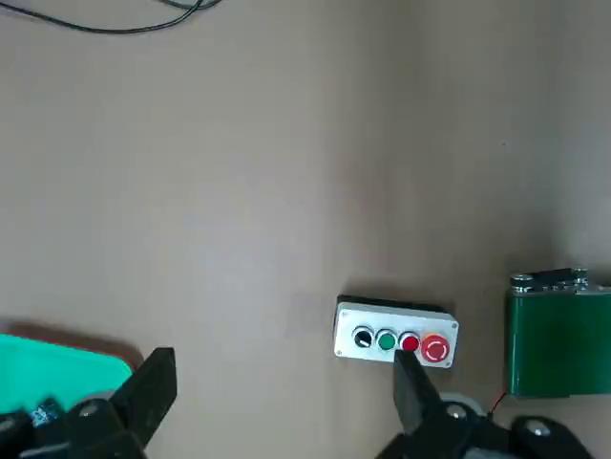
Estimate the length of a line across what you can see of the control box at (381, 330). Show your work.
Physical size ~ 17.4 cm
Edges: (334, 325), (456, 338)
Size in the image = sqrt((456 - 334)**2 + (338 - 325)**2) = 123 px
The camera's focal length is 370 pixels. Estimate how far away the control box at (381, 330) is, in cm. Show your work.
Distance = focal length * physical size / size in the image = 370 * 17.4 / 123 = 52.3 cm
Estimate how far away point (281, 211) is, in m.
0.570
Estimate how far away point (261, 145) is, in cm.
55.6
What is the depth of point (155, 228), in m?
0.576
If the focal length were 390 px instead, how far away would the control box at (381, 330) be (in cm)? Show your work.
Distance = focal length * physical size / size in the image = 390 * 17.4 / 123 = 55.2 cm
